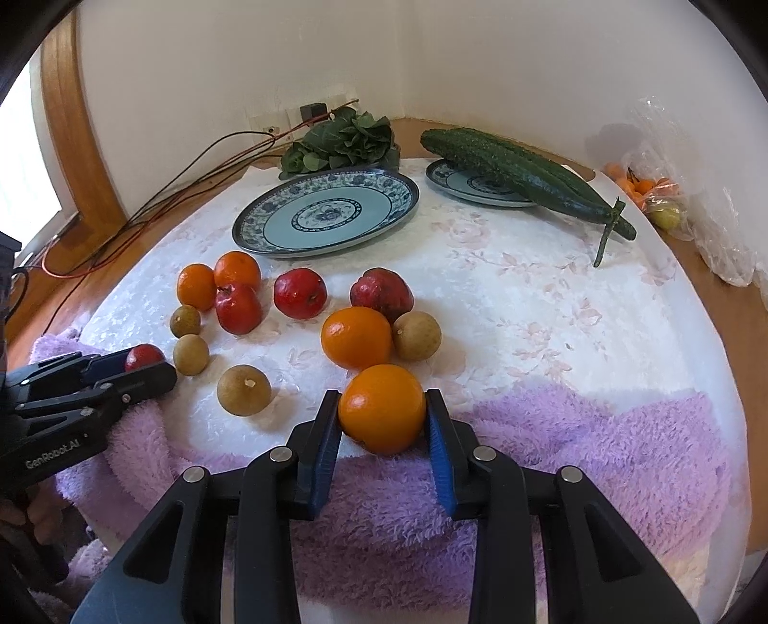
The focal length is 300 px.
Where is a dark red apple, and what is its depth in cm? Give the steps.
Position in the image: (382, 291)
Edges: (357, 281), (412, 307)
Span in the image = √((412 - 357)² + (307 - 281)²) = 61 px
True span ≈ 3.2 cm
Depth = focal length × true span / span in the image = 300 × 3.2 / 61 = 15.7 cm
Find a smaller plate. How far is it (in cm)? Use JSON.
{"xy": [465, 183], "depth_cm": 29.4}
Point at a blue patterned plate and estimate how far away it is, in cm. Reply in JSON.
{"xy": [318, 213], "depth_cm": 26.7}
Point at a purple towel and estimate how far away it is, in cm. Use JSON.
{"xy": [382, 545], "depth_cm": 8.2}
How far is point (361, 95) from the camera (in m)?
0.589
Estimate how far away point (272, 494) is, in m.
0.060
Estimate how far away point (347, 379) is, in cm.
14.7
